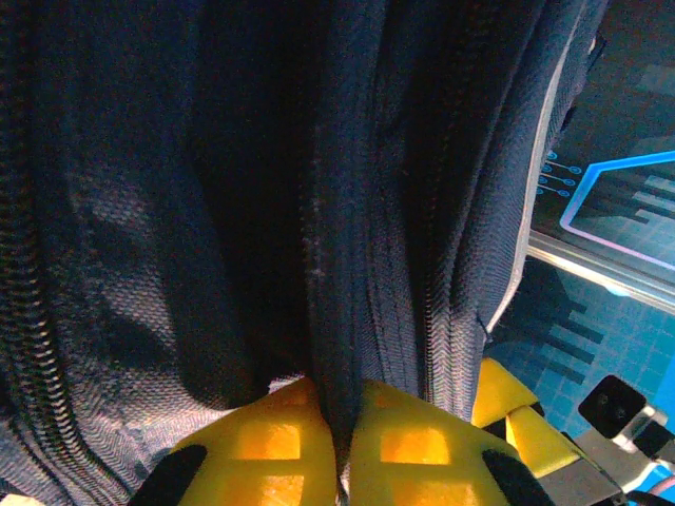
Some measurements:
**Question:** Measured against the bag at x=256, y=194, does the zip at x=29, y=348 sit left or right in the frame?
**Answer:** Left

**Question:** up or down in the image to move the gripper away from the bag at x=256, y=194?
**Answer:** Down

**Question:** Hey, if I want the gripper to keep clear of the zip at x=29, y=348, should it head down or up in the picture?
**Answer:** Down

